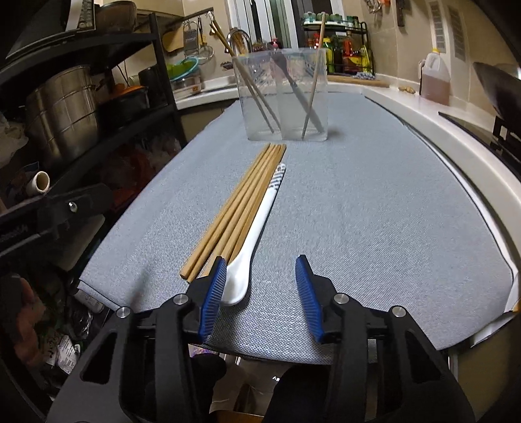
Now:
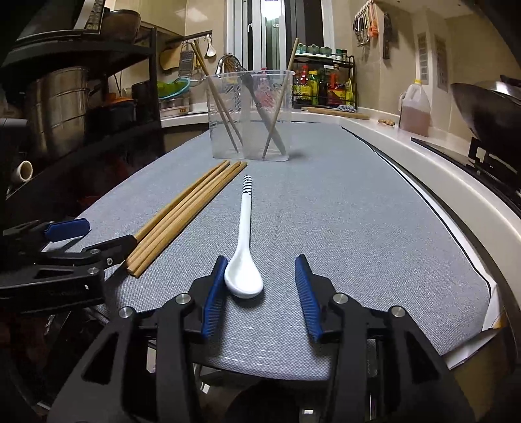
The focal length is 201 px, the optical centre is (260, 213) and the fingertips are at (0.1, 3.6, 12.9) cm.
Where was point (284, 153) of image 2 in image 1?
[322, 132]
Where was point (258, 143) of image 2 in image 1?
[293, 122]
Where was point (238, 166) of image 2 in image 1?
[279, 150]
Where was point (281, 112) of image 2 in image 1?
[316, 92]
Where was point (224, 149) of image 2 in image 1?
[257, 130]
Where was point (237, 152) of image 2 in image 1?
[272, 132]
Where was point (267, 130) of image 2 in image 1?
[305, 111]
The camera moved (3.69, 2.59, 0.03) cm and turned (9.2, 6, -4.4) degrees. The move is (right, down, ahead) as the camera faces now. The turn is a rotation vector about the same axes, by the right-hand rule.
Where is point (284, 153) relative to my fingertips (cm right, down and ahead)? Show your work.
Same point in image 1: (322, 132)
Lens distortion: too large to triangulate
Depth by eye ≈ 32.6 cm
Right of the camera ≈ 4.0 cm
Down from the camera ≈ -10.1 cm
Offset = (right, down, depth) − fingertips = (4.0, -10.1, 32.6) − (0.1, 3.6, 12.9) = (3.9, -13.7, 19.7) cm
Would closing now pinch that exact spot? no
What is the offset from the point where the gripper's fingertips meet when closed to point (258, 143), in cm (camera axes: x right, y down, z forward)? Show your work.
Same point in image 1: (293, 122)
Lens distortion: too large to triangulate
Depth by eye ≈ 32.6 cm
Right of the camera ≈ -0.4 cm
Down from the camera ≈ -11.8 cm
Offset = (right, down, depth) − fingertips = (-0.4, -11.8, 32.6) − (0.1, 3.6, 12.9) = (-0.5, -15.4, 19.7) cm
Would closing now pinch that exact spot? no
